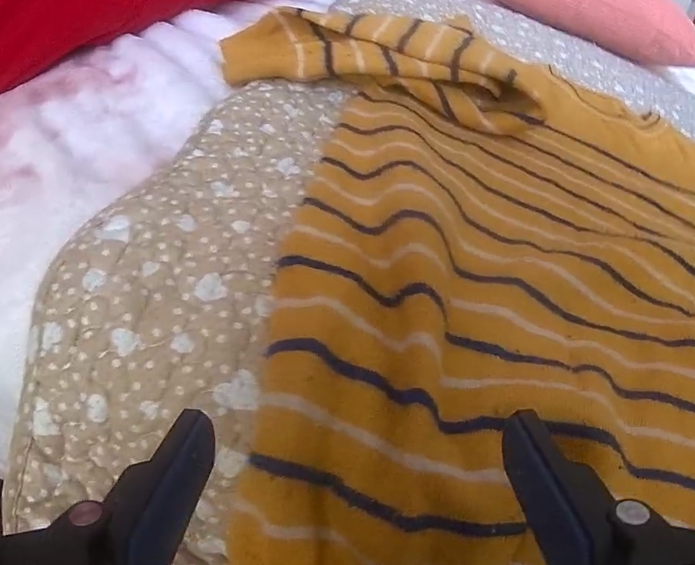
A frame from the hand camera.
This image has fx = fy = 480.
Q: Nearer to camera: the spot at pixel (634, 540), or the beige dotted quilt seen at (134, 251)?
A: The spot at pixel (634, 540)
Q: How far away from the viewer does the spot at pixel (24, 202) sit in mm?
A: 214 mm
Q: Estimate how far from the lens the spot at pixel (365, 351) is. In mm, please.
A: 174 mm
